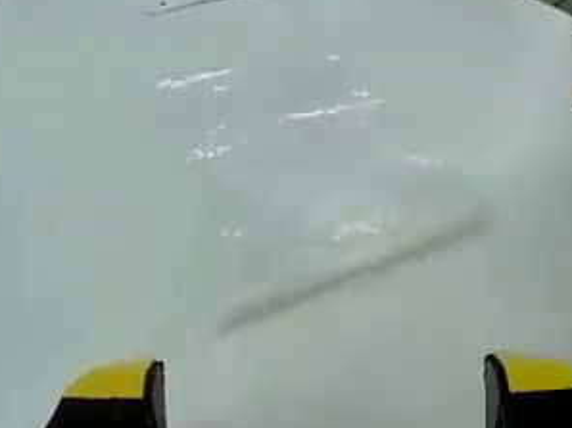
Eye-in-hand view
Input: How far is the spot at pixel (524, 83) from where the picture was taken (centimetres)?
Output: Approximately 37.4 centimetres.
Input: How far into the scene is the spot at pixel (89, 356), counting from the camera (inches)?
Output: Approximately 6.7 inches.
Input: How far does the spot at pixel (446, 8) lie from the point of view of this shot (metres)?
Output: Approximately 0.546 metres.
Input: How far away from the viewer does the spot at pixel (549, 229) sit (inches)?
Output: Approximately 8.9 inches.
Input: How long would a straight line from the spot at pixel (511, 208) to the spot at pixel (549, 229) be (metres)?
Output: Approximately 0.031 metres.
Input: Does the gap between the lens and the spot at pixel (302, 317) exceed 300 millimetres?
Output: No.
